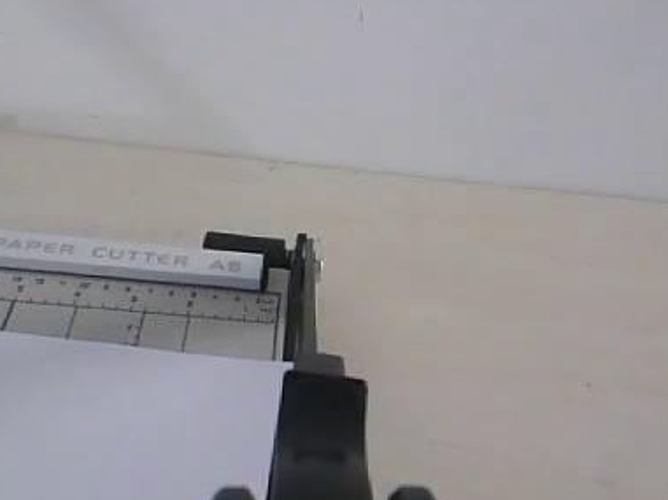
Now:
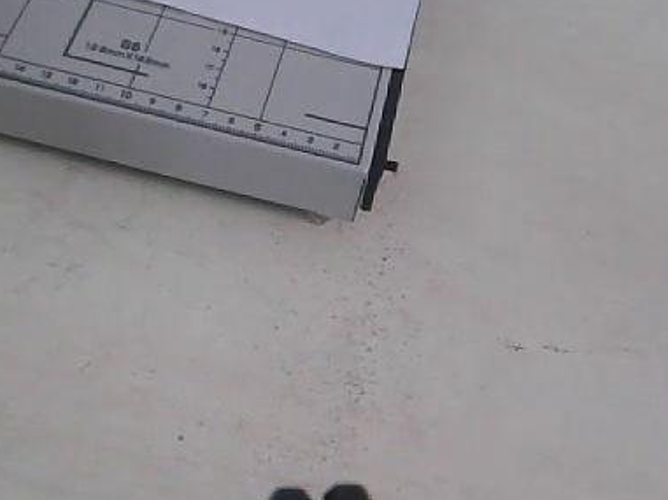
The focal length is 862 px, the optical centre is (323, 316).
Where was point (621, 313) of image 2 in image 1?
out of view
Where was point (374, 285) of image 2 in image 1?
out of view
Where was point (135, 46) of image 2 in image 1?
out of view
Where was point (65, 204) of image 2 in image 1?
out of view
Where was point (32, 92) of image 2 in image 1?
out of view
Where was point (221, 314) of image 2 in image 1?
out of view
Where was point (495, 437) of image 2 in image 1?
out of view
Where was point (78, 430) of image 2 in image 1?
out of view
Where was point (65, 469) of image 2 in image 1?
out of view
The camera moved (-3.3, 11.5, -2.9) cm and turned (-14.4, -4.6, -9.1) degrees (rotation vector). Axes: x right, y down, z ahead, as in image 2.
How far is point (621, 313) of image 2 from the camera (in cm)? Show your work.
In image 1: out of view, so can't triangulate
Depth ≈ 34.8 cm
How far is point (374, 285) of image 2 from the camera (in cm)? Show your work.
In image 1: out of view, so can't triangulate
Depth ≈ 34.1 cm
